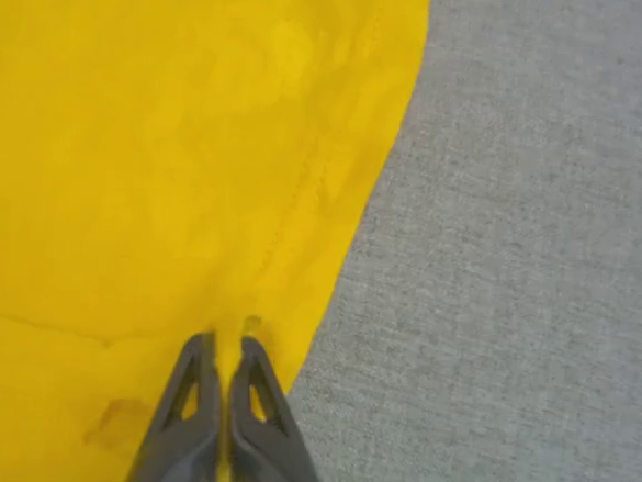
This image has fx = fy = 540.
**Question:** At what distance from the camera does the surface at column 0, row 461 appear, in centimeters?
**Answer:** 10.0 cm

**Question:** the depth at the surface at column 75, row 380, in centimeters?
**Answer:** 10.7 cm

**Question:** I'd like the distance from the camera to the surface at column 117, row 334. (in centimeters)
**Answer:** 11.3 cm

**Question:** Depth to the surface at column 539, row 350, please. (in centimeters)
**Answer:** 13.7 cm

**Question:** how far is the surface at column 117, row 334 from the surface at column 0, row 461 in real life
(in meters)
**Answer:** 0.037 m

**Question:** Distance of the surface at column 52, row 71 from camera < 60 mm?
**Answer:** No

